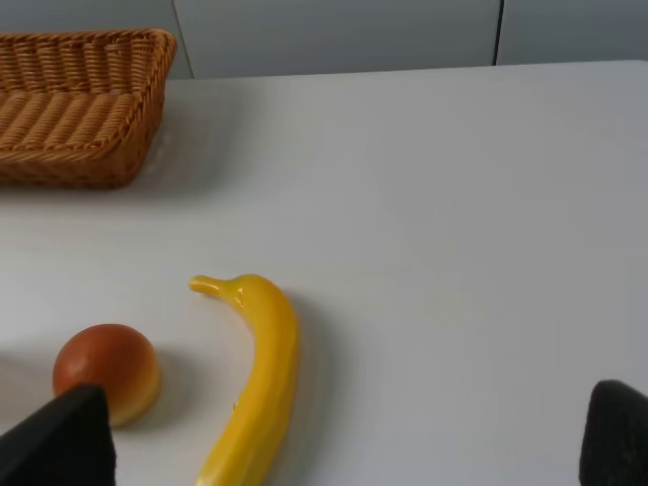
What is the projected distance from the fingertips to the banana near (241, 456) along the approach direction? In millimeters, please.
Counting only the direction the gripper points, the banana near (241, 456) is ahead of the jaw tips by 183 millimeters.
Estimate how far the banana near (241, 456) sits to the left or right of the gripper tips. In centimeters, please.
Measured sideways from the fingers, the position of the banana near (241, 456) is 5 centimeters left.
